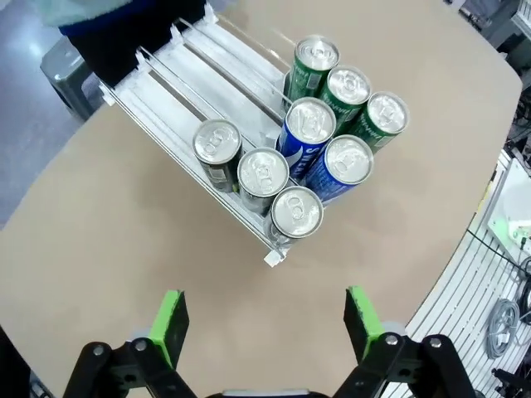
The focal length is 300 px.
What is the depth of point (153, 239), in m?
0.40
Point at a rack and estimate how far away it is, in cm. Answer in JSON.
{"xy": [207, 75], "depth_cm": 44.2}
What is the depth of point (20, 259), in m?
0.37
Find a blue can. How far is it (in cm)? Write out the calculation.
Pixel: (345, 163)
Edges: (323, 152), (357, 184)
Size in the image = sqrt((357 - 323)**2 + (184 - 152)**2) = 47 px
Actual size ~ 4.6 cm
Distance = focal length * actual size / size in the image = 300 * 4.6 / 47 = 29.4 cm
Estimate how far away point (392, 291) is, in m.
0.41
